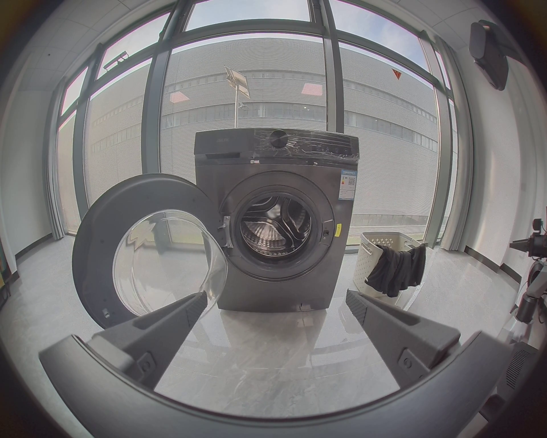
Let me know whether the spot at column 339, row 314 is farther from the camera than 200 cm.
Nope
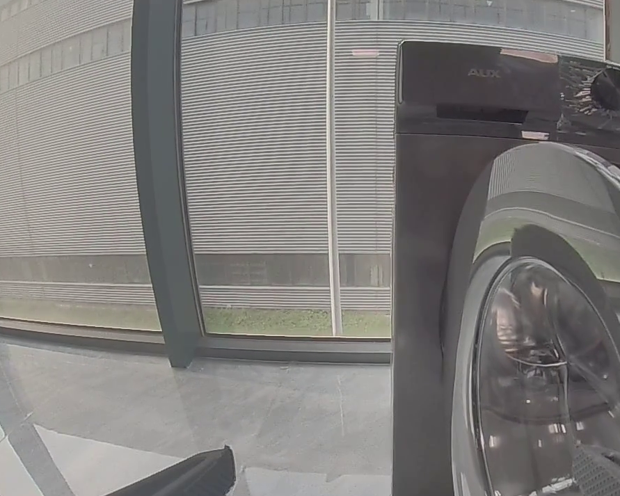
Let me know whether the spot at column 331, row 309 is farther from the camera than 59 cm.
Yep
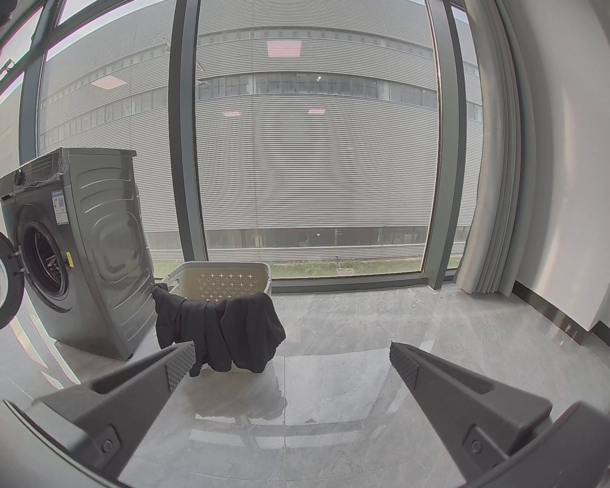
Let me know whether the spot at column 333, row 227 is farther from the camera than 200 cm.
Nope
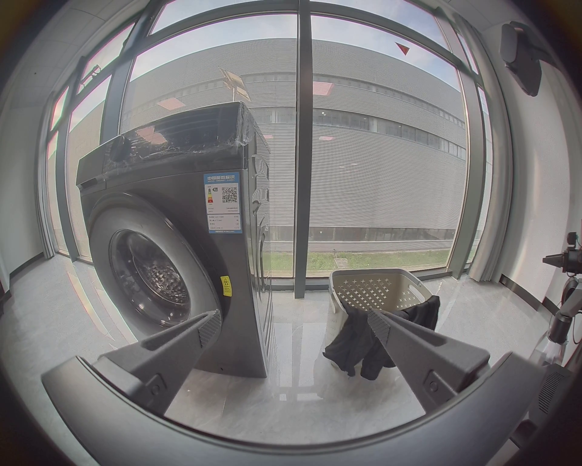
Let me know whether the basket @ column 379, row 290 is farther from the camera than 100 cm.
Nope
